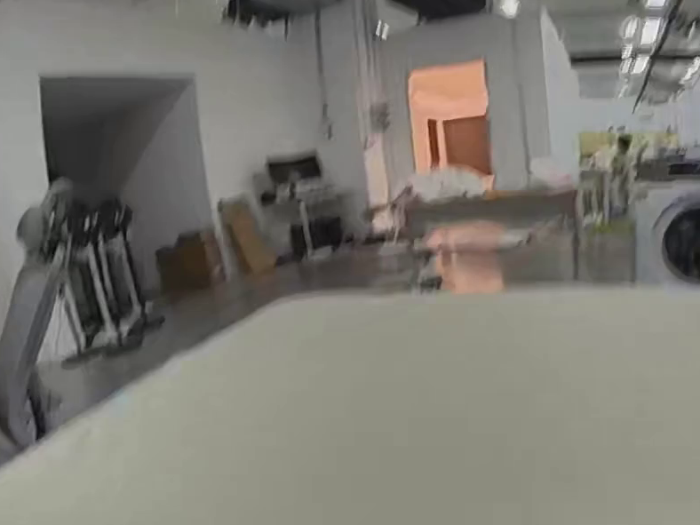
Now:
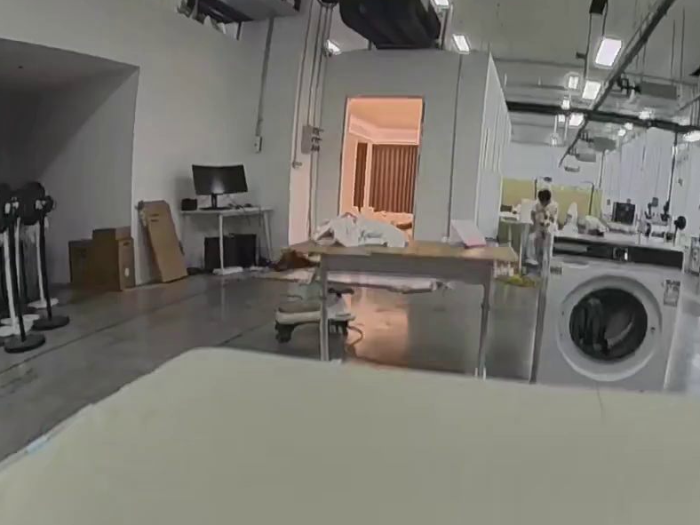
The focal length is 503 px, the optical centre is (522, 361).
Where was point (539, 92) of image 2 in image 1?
[599, 43]
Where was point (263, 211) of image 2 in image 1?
[343, 194]
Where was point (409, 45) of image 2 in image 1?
[459, 13]
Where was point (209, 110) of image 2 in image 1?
[271, 108]
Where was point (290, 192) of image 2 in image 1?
[366, 172]
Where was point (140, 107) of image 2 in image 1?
[203, 115]
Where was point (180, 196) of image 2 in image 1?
[258, 191]
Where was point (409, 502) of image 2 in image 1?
[510, 394]
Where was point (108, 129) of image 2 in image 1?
[175, 141]
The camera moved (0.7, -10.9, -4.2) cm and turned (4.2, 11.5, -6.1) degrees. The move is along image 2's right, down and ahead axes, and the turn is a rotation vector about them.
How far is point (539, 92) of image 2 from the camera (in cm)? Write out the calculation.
Match in image 1: (599, 43)
Lens distortion: too large to triangulate
Depth by eye ~ 826.3 cm
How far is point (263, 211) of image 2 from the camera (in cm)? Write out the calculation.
Match in image 1: (343, 194)
Lens distortion: too large to triangulate
Depth by eye ~ 569.4 cm
